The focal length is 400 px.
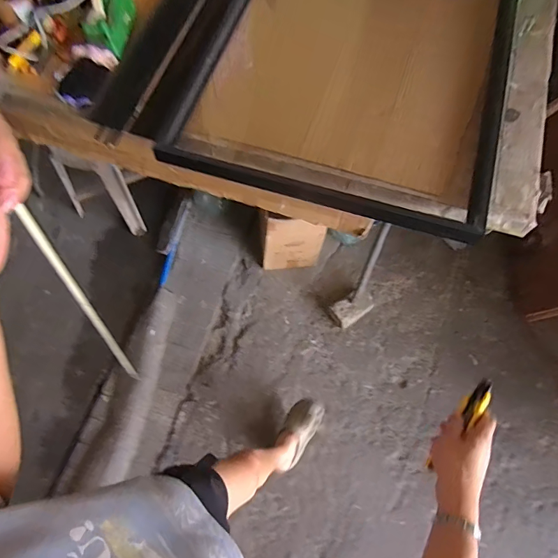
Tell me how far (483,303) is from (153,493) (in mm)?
1483

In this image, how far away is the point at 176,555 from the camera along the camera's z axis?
1.290 ft

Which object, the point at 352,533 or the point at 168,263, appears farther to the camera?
the point at 168,263

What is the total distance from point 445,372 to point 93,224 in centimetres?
149.2

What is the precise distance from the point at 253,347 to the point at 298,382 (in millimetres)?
215

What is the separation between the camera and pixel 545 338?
1.49 metres

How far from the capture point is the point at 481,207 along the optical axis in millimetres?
832

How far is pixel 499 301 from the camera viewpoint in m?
1.68

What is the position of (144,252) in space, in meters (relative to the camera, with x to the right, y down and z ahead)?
(-0.578, -0.110, 1.650)

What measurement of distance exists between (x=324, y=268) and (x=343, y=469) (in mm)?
754

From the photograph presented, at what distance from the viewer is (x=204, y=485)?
2.029 ft

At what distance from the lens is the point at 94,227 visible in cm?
161.5

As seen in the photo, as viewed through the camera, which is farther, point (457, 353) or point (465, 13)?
point (457, 353)

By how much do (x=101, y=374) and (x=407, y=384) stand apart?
1.11 metres

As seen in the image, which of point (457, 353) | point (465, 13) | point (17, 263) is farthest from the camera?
point (457, 353)

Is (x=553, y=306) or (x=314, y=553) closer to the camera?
(x=314, y=553)

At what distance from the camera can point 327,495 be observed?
1274 millimetres

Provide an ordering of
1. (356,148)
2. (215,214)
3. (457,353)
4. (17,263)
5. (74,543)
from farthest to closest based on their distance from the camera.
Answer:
1. (215,214)
2. (457,353)
3. (17,263)
4. (356,148)
5. (74,543)

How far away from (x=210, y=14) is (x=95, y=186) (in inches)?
31.39

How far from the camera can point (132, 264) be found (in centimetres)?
163.4

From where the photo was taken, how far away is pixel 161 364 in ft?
4.63

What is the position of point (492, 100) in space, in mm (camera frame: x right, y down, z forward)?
(476, -398, 973)

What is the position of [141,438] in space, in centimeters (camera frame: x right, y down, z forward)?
(-48.1, 55.6, 129.9)
